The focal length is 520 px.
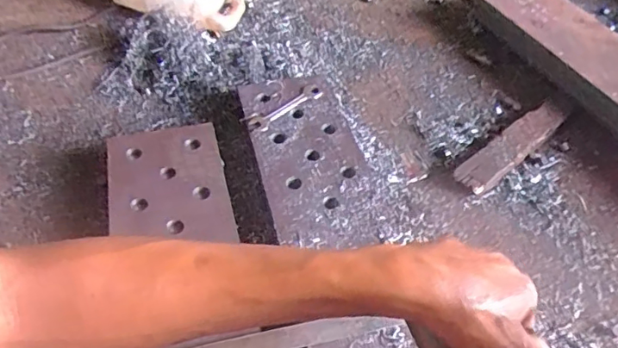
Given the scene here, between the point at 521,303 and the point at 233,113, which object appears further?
the point at 233,113

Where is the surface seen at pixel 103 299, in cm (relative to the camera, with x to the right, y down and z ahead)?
(-12.4, 7.5, 31.6)

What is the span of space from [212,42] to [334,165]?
515mm

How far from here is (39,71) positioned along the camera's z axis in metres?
1.15

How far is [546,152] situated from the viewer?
1.08 metres

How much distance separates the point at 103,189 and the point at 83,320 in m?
0.69

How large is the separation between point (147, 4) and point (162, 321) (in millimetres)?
1074

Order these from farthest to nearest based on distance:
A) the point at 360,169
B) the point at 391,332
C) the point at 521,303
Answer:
1. the point at 360,169
2. the point at 391,332
3. the point at 521,303

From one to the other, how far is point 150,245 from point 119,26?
1.02 meters

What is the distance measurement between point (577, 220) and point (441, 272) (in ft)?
2.63

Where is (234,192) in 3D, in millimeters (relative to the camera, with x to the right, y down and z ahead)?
(-142, 35, 997)

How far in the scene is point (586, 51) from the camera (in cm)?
114.4

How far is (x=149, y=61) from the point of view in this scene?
1145mm

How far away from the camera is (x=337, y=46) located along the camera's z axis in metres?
1.27

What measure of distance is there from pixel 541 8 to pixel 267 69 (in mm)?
674

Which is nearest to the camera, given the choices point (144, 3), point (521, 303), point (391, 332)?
point (521, 303)

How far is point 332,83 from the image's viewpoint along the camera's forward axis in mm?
1200

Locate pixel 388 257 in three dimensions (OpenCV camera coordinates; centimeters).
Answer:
(4.8, 5.0, 31.3)

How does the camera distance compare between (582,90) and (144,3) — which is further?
(144,3)

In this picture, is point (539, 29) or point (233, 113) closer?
point (233, 113)

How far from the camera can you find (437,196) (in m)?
1.01

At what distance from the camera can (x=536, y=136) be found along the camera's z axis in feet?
3.48

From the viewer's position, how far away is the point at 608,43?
1.14 metres
